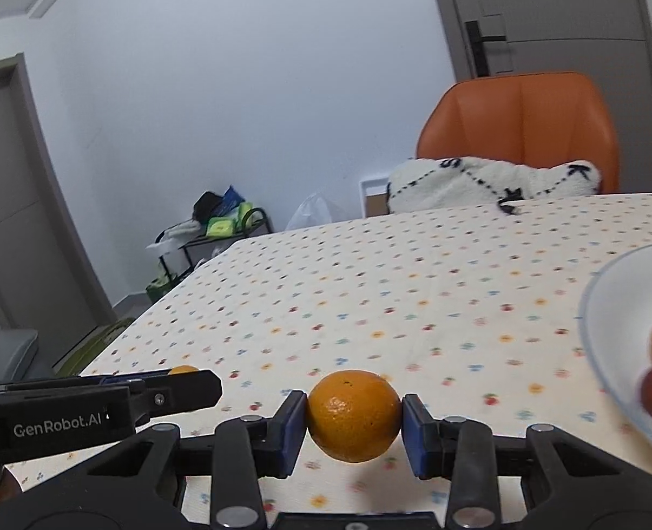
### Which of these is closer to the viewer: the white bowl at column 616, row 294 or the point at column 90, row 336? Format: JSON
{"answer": "white bowl at column 616, row 294"}

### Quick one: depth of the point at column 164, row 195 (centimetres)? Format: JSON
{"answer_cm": 216.4}

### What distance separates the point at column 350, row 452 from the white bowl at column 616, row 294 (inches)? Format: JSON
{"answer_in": 6.9}

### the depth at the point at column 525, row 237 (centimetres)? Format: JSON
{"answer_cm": 34.9}

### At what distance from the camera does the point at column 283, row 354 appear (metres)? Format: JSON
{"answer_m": 0.284}

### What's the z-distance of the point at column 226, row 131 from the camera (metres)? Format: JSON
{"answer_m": 1.870}

